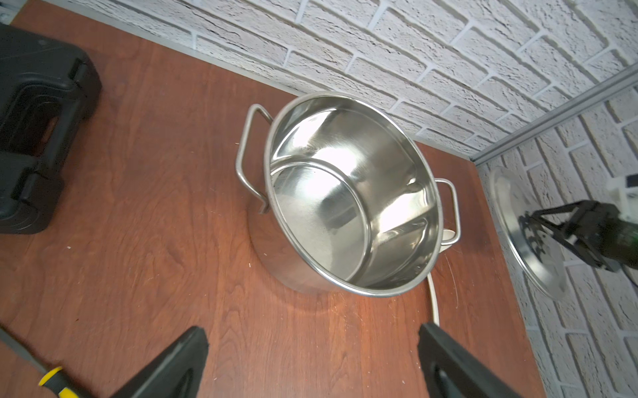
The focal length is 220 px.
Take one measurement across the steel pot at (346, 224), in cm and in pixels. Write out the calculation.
Physical size ~ 25.0 cm
Opposite edges: (328, 92), (368, 295)
Apparent size = sqrt((368 - 328)**2 + (295 - 92)**2) = 207 px
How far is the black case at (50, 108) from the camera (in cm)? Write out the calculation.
Physical size ~ 20.5 cm
Opposite edges: (50, 39), (50, 219)
Apparent size = 219 - 39 = 180 px
Depth = focal length * physical size / apparent size = 220 * 20.5 / 180 = 25.1 cm
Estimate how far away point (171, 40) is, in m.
0.442
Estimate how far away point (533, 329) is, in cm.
60.3
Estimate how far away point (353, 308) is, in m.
0.395
